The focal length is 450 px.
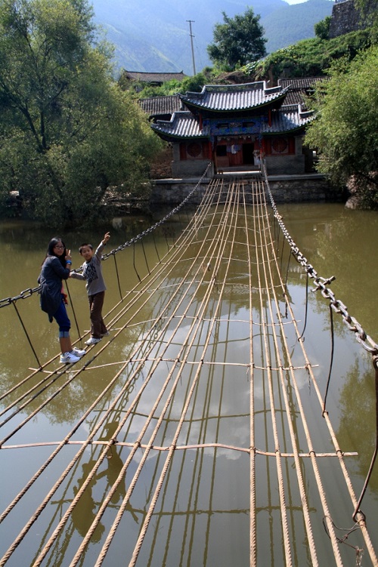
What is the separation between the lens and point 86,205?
38.0 ft

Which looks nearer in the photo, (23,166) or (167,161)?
(23,166)

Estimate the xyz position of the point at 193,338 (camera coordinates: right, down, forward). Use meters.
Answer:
(0.04, 0.58, 4.71)

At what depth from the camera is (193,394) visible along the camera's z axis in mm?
3988

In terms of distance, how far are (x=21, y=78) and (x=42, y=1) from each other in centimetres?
193

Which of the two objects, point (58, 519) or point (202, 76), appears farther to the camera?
point (202, 76)

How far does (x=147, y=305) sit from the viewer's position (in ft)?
20.6

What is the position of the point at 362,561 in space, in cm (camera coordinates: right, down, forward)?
(89, 143, 232)

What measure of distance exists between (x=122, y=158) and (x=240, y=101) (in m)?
6.93

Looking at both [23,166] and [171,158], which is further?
[171,158]

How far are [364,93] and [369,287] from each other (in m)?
6.11

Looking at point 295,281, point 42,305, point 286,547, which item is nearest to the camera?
point 286,547

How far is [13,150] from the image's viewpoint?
1138cm

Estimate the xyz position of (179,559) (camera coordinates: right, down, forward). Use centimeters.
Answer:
(-5, 149, 243)

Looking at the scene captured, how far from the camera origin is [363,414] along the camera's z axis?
361cm

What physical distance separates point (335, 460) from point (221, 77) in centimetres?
2755

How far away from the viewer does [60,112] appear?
12750 millimetres

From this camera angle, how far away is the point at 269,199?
14289mm

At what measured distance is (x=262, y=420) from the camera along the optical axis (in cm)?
353

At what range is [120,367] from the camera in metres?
4.55

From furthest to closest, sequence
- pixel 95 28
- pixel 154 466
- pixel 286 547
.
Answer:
pixel 95 28 > pixel 154 466 > pixel 286 547

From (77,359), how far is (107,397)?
1.44 feet

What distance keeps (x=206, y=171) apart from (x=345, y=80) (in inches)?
212
